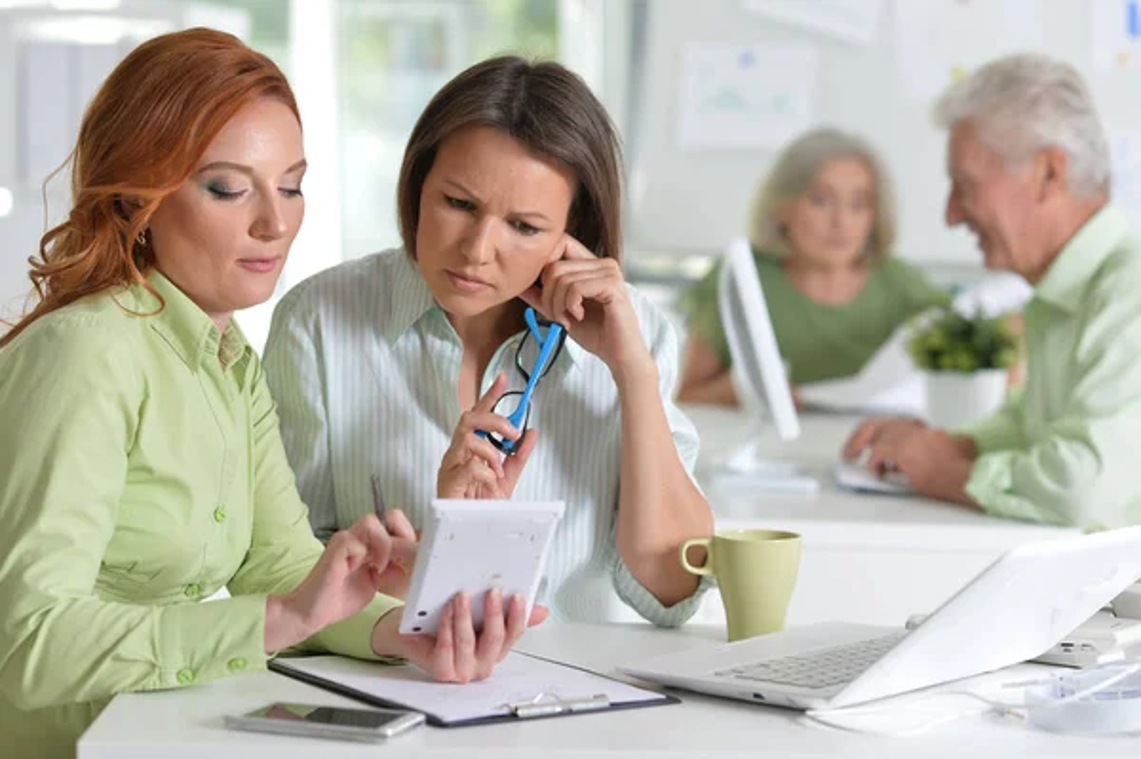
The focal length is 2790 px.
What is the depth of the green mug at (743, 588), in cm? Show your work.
Edge pixels: (679, 559), (801, 559)
Real size parallel to the image plane ≈ 11.3 cm
Apparent size = 801 - 679 = 122 px
Depth = focal length · real size / apparent size = 2790 · 11.3 / 122 = 258.4 cm
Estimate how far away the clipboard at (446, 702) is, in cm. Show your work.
Edge pixels: (268, 664), (676, 700)
Real size parallel to the image plane ≈ 34.3 cm
Apparent size = √((676 - 268)² + (700 - 664)²) = 410 px
Depth = focal length · real size / apparent size = 2790 · 34.3 / 410 = 233.4 cm
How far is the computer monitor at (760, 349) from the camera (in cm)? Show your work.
Edge pixels: (734, 239), (806, 494)
Real size parallel to the image plane ≈ 34.9 cm
Apparent size = √((806 - 734)² + (494 - 239)²) = 265 px
Depth = focal length · real size / apparent size = 2790 · 34.9 / 265 = 367.4 cm
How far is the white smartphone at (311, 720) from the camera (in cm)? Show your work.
Edge pixels: (228, 715), (413, 727)
Real size parallel to the image plane ≈ 14.7 cm
Apparent size = √((413 - 228)² + (727 - 715)²) = 185 px
Depth = focal length · real size / apparent size = 2790 · 14.7 / 185 = 221.7 cm
